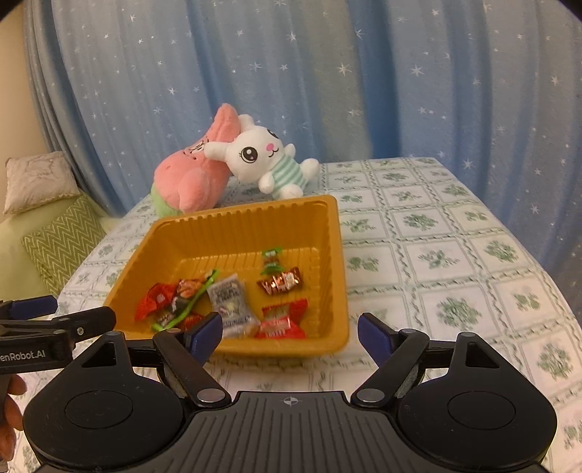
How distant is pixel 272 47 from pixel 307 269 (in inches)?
23.84

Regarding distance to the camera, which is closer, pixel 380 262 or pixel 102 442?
pixel 102 442

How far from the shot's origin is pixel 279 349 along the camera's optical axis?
0.644 ft

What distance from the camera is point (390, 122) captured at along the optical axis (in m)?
0.61

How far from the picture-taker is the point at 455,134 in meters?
0.56

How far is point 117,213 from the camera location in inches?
47.97

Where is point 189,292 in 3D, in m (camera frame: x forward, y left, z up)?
(0.302, 0.118, -0.048)

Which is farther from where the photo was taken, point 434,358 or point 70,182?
point 70,182

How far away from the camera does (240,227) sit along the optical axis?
1.211ft

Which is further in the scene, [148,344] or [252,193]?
[252,193]

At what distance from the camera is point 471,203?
0.39 m

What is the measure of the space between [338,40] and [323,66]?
0.253ft

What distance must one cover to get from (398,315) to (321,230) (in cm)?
14.4

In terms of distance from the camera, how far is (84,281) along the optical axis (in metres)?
0.42

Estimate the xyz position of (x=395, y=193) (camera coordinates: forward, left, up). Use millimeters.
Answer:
(465, -194, 108)

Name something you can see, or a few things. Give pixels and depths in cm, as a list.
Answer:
- green candy [272, 259]: 34.5 cm
- red-and-white packet [282, 322]: 24.5 cm
- white bunny plush [269, 160]: 44.8 cm
- green floral cloth [437, 255]: 31.9 cm
- brown candy [280, 284]: 31.4 cm
- orange plastic tray [236, 226]: 36.9 cm

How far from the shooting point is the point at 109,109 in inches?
33.50

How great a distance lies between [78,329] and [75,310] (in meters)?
0.34
